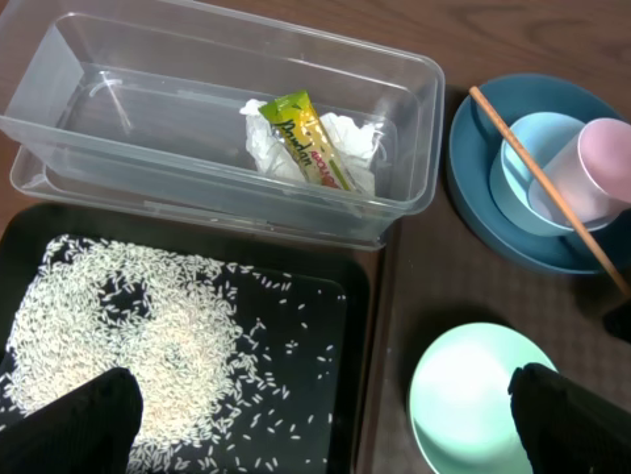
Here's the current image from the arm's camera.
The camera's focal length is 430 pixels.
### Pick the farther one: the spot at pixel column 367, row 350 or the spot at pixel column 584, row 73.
the spot at pixel column 584, row 73

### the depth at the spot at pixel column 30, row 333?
0.321m

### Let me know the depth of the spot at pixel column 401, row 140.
0.367m

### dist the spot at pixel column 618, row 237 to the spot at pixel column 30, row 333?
0.495m

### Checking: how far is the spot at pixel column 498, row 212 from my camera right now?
0.400m

